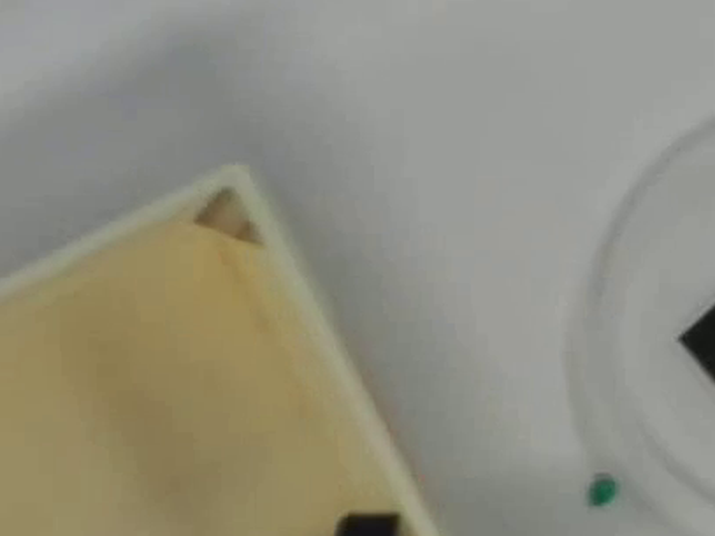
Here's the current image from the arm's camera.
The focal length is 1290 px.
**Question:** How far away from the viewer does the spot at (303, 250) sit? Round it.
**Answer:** Approximately 0.34 m.

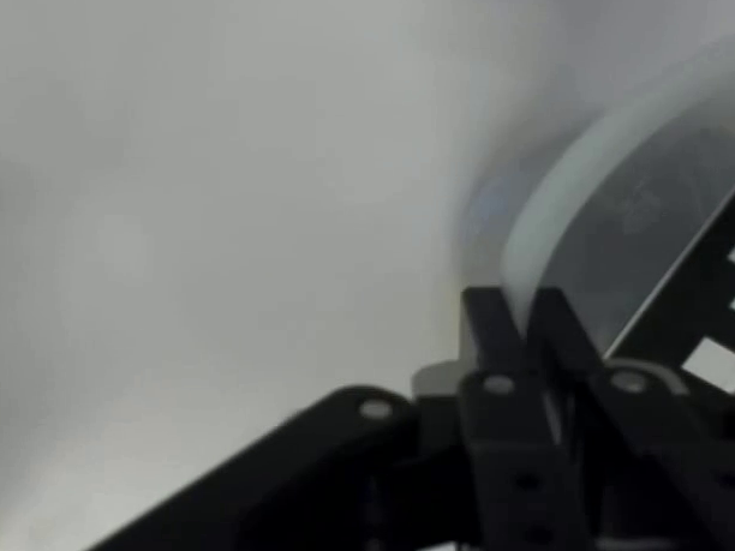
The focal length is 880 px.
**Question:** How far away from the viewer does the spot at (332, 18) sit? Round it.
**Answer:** Approximately 0.25 m.

